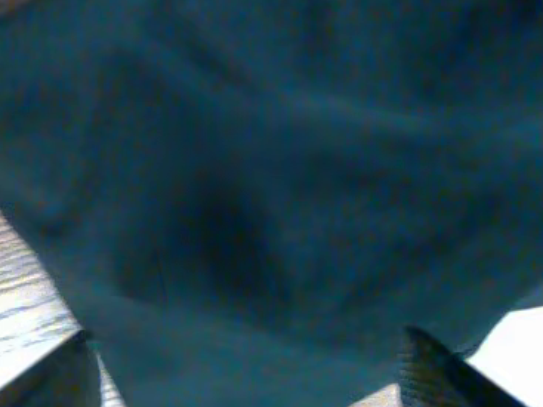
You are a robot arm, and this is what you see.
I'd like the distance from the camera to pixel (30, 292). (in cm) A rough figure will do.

13

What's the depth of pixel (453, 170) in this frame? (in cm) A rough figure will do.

14

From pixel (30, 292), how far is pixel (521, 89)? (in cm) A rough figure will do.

15

